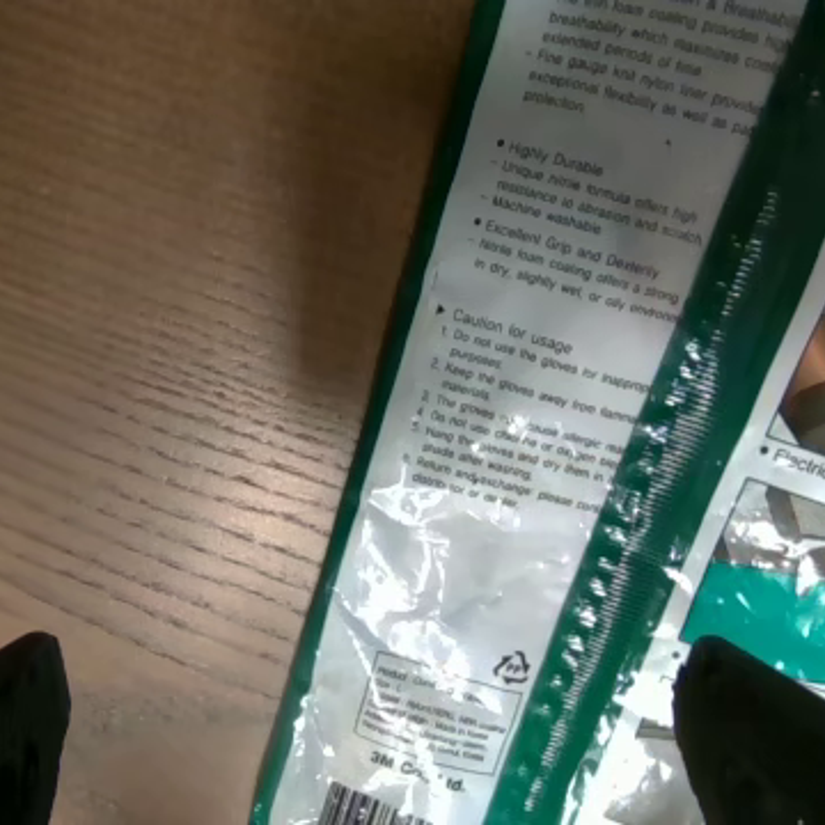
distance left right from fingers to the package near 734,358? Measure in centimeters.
Right: 7.2 centimeters.
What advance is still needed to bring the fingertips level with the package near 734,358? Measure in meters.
Approximately 0.063 meters.
